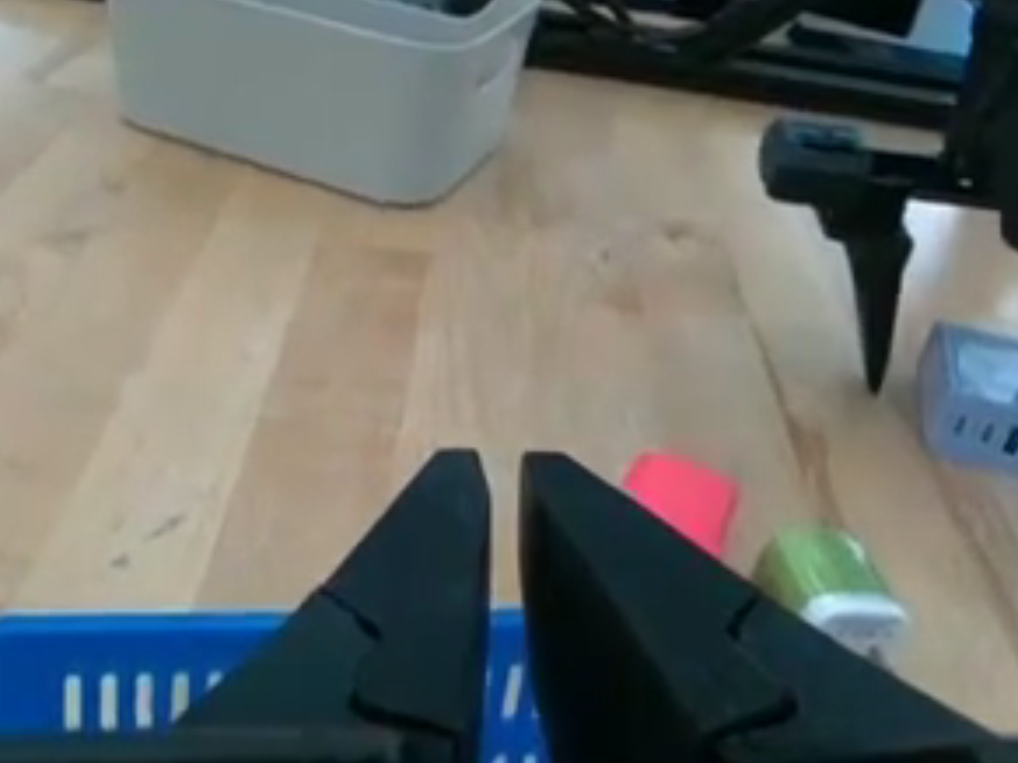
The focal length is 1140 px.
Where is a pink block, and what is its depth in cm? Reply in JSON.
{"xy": [701, 491], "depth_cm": 32.6}
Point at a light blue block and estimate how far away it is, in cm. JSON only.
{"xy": [995, 397], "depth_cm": 40.2}
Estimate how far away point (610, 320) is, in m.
0.473
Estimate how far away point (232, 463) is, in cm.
36.3
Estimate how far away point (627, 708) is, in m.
0.072
